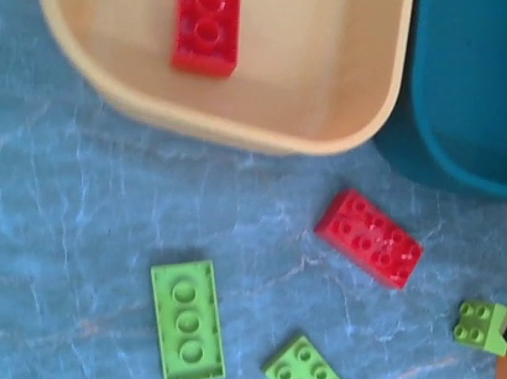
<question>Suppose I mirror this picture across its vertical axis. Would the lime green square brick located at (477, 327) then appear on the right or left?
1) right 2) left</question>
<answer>2</answer>
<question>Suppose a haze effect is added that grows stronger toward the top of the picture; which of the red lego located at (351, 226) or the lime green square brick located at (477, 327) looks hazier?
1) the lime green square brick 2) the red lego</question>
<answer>2</answer>
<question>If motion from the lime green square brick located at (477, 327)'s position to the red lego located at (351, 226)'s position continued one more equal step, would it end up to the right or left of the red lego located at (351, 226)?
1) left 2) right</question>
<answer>1</answer>
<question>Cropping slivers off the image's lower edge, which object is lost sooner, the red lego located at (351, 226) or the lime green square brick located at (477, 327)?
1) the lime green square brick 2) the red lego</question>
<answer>1</answer>
